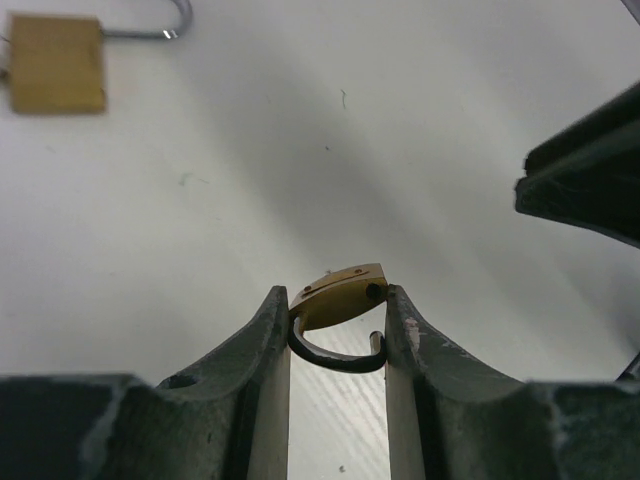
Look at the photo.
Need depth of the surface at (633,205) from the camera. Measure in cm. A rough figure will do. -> Approximately 13 cm.
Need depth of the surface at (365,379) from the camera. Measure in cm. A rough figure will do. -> Approximately 29 cm.
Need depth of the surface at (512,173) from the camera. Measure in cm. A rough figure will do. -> Approximately 36 cm.
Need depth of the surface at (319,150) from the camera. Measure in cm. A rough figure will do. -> Approximately 32 cm.
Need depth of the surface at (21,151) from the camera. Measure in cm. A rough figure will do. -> Approximately 27 cm.
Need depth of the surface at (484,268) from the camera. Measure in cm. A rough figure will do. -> Approximately 33 cm.
